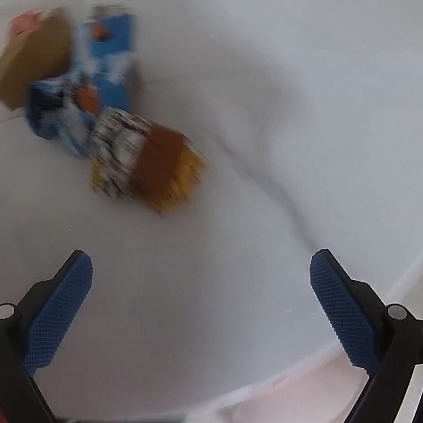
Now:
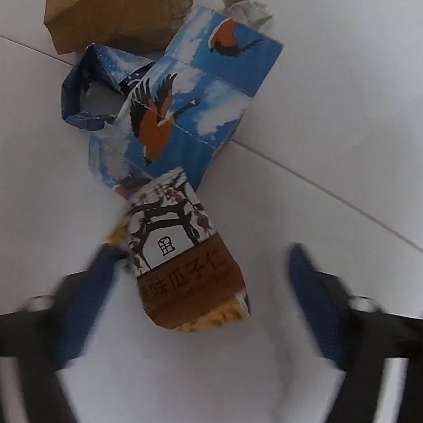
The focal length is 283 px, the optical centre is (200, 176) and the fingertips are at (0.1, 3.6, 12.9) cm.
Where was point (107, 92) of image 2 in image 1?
[54, 111]
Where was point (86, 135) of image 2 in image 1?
[56, 137]
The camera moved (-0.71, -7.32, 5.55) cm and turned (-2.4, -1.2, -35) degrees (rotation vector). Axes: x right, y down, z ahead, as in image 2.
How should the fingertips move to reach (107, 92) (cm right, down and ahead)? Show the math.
Match in image 1: (54, 111)
Lens distortion: too large to triangulate
Estimated depth ≈ 13.7 cm
Right of the camera ≈ -4.8 cm
Down from the camera ≈ -4.3 cm
Offset = (right, down, depth) − fingertips = (-4.8, -4.3, 13.7) − (0.1, 3.6, 12.9) = (-4.9, -7.9, 0.8) cm
Would closing now pinch that exact spot? no
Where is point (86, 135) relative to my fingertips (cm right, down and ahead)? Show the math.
Match in image 1: (56, 137)
Lens distortion: too large to triangulate
Estimated depth ≈ 14.8 cm
Right of the camera ≈ -6.3 cm
Down from the camera ≈ -2.3 cm
Offset = (right, down, depth) − fingertips = (-6.3, -2.3, 14.8) − (0.1, 3.6, 12.9) = (-6.4, -5.9, 1.9) cm
Would closing now pinch that exact spot? no
